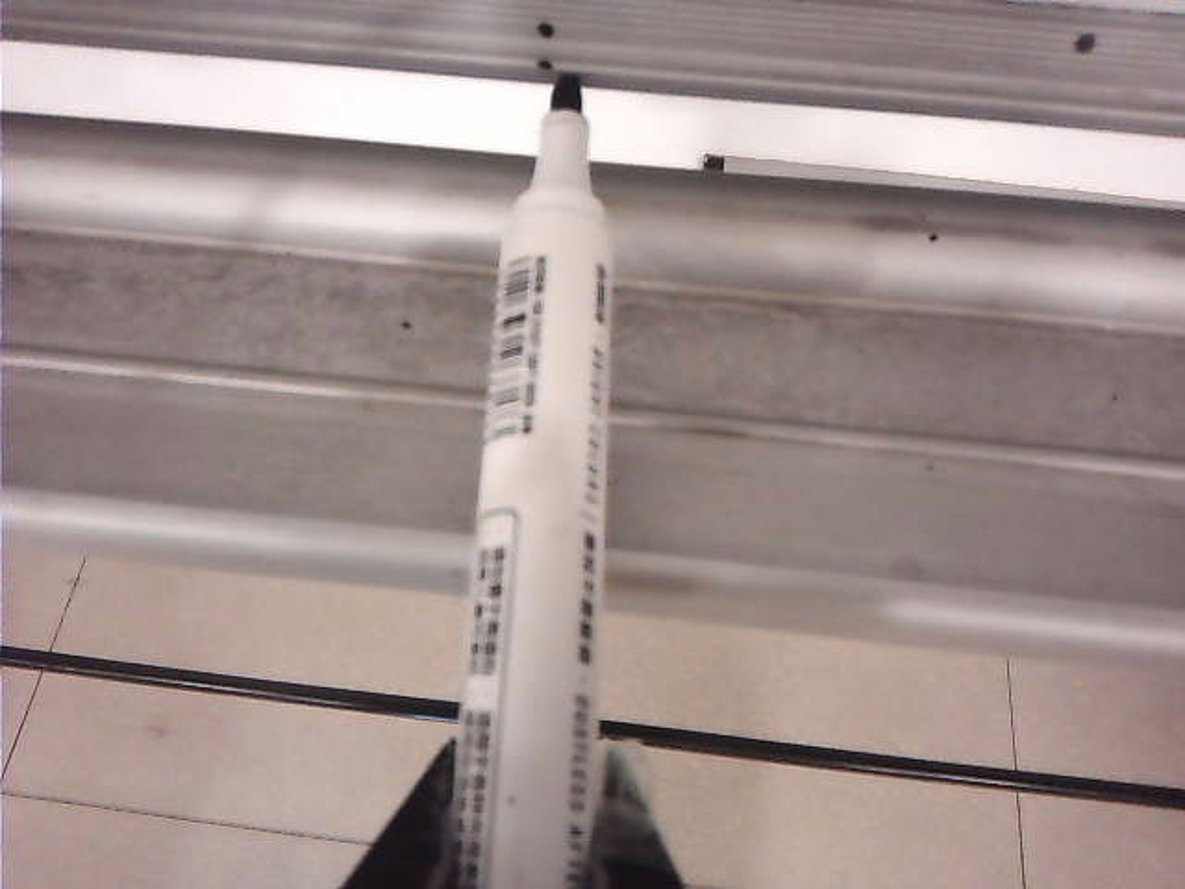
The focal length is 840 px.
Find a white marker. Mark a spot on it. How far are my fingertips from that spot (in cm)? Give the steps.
Where the fingertips would meet: at (524, 769), depth ≈ 9.6 cm
White marker: at (528, 767), depth ≈ 8.1 cm
Forward = object depth − fingertip depth = 8.1 − 9.6 = -1.5 cm
Right of the fingertips ≈ 0.2 cm
Down from the fingertips ≈ -0.6 cm
Distance = √(forward² + right² + down²) = √((-1.5)² + 0.2² + (-0.6)²) = 1.6 cm
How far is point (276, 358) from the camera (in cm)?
12.8
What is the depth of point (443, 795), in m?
0.085
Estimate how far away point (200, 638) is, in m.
1.045
